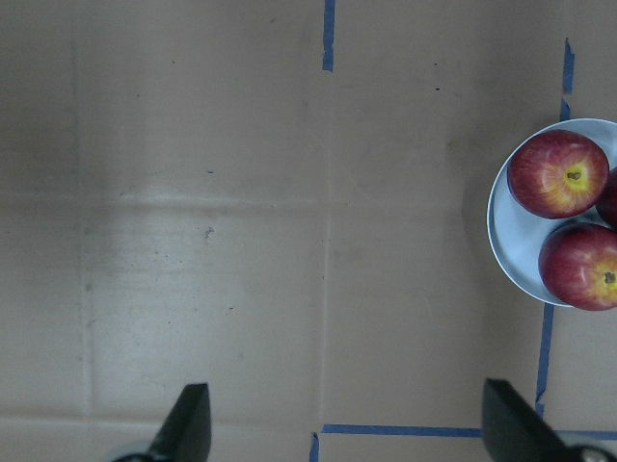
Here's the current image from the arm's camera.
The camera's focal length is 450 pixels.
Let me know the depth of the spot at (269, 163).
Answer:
0.447 meters
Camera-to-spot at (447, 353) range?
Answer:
0.467 meters
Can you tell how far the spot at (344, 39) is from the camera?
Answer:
0.435 meters
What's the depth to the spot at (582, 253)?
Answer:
0.396 meters
